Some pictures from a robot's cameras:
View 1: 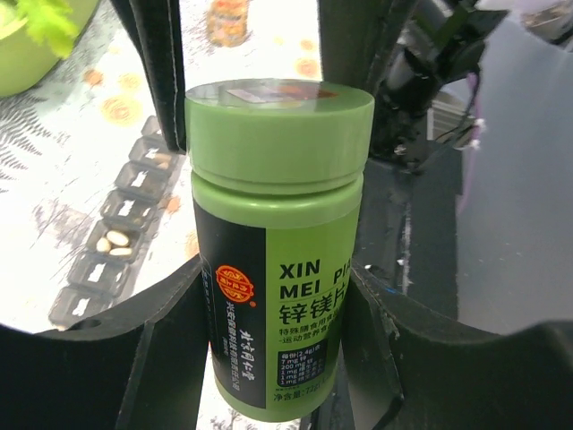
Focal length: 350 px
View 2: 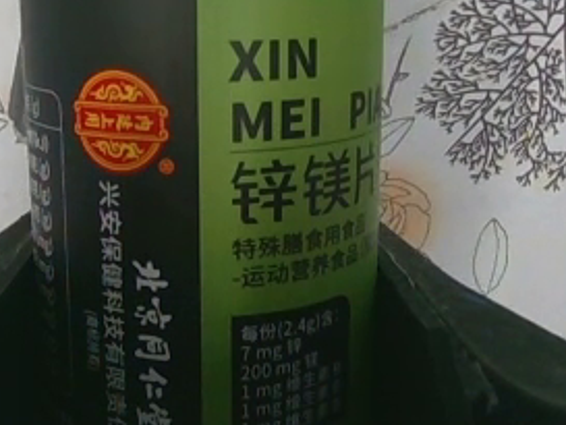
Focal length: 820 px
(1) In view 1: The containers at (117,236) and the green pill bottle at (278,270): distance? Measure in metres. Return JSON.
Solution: {"estimate_m": 0.244}
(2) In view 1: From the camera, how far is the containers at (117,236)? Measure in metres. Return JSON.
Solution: {"estimate_m": 0.293}
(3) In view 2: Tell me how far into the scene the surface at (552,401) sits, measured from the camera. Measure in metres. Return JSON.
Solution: {"estimate_m": 0.066}
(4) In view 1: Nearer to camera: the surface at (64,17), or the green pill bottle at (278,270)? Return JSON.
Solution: {"estimate": "green pill bottle at (278,270)"}
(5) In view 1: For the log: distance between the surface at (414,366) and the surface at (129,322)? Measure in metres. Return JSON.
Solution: {"estimate_m": 0.058}
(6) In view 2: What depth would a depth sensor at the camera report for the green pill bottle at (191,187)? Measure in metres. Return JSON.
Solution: {"estimate_m": 0.092}
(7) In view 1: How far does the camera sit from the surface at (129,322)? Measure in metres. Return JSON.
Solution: {"estimate_m": 0.076}
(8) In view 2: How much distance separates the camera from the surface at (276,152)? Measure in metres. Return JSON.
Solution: {"estimate_m": 0.093}
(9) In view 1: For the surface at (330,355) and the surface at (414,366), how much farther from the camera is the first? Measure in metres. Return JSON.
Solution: {"estimate_m": 0.054}
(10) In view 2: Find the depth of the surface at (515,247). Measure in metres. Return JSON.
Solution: {"estimate_m": 0.201}
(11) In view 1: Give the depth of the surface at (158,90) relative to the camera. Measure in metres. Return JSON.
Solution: {"estimate_m": 0.084}
